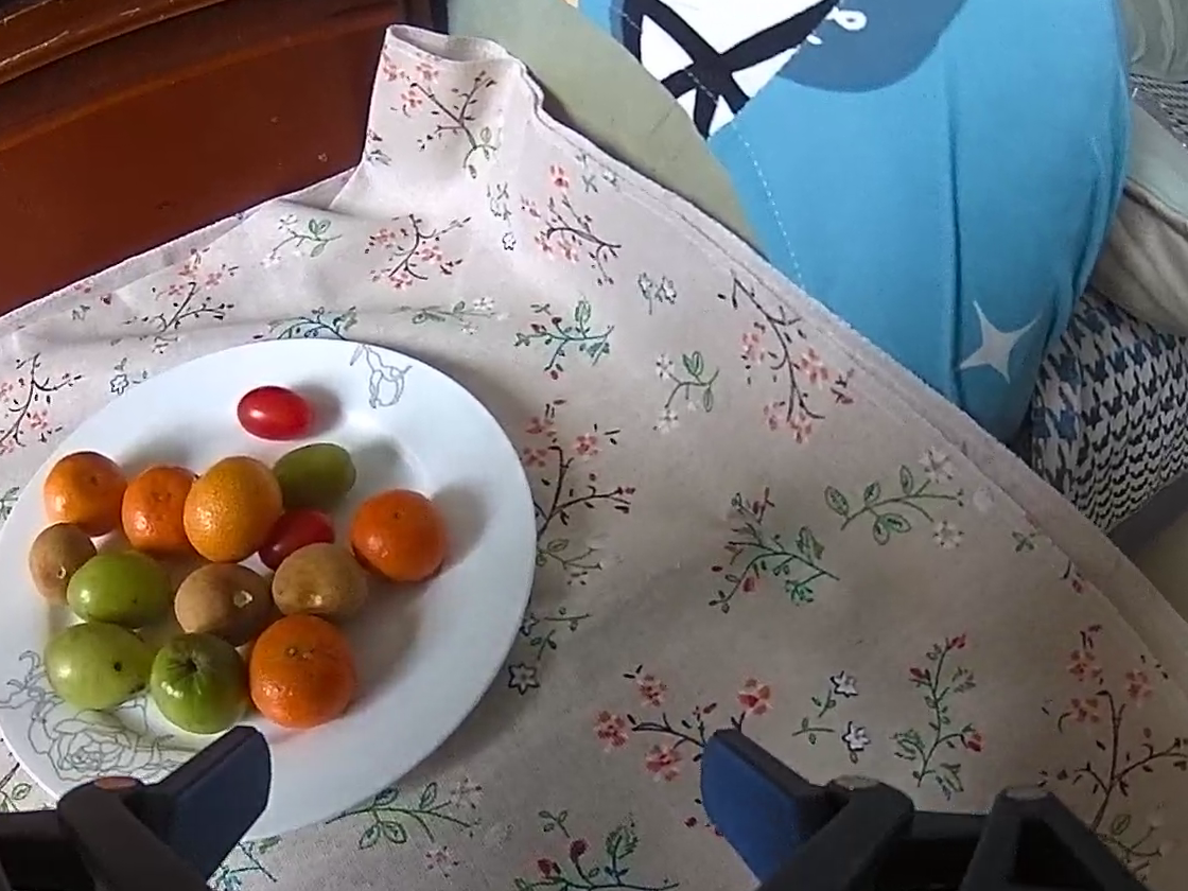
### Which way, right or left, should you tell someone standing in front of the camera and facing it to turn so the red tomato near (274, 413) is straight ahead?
Right.

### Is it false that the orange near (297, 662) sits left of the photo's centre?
No.

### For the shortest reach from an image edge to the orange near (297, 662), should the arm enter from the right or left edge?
Left.

